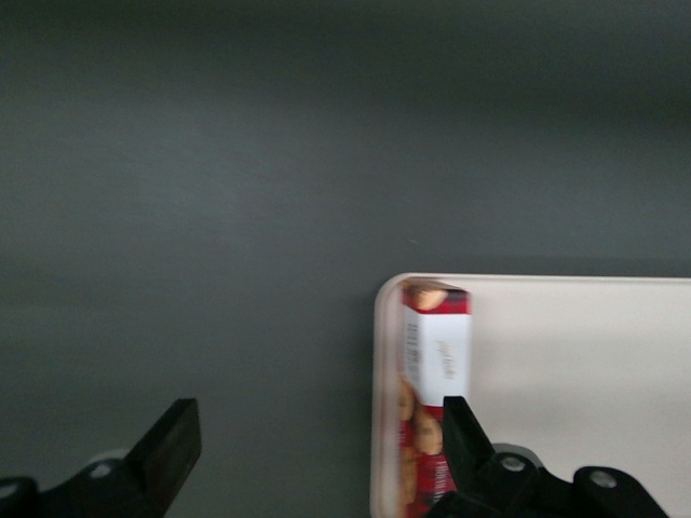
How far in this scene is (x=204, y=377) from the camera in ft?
1.285

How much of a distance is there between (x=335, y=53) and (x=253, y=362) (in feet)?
0.984

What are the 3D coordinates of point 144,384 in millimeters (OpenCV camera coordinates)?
(-190, 112, 387)

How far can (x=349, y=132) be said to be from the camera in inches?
15.53

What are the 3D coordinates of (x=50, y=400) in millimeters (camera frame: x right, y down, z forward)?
(-275, 126, 384)

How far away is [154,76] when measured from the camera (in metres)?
0.378

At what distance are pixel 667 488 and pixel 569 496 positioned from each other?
1.532 ft

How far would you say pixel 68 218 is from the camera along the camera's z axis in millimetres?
370

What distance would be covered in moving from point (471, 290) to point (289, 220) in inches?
7.36

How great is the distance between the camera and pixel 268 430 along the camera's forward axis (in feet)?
1.313

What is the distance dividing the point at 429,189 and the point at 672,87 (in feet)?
0.889

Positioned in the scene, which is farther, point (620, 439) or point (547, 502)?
point (620, 439)

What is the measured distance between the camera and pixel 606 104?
417mm

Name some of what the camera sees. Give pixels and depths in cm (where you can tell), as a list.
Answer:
- tray (583, 357): 42.0 cm
- red cookie box (437, 357)

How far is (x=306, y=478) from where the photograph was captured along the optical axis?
404 mm

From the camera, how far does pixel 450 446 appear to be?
0.443 ft

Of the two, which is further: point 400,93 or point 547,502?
point 400,93

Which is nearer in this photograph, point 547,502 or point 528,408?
point 547,502
